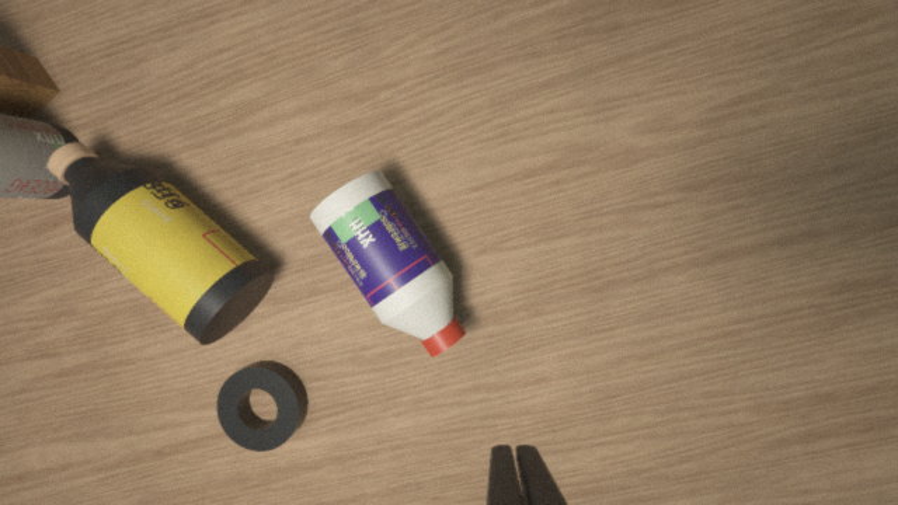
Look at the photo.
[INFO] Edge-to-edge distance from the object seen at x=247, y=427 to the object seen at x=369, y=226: 9.3 centimetres
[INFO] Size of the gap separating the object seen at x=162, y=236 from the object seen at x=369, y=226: 5.0 centimetres
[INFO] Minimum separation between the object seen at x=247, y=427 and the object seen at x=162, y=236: 2.8 centimetres
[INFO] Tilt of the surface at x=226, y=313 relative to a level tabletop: 90°
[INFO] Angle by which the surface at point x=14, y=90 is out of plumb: 0°
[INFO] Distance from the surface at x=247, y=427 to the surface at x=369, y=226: 19.3 centimetres
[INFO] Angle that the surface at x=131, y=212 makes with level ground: 28°
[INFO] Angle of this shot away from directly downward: 8°
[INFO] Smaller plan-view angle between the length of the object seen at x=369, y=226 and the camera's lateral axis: 55°
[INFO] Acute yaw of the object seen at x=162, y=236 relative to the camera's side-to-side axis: 40°
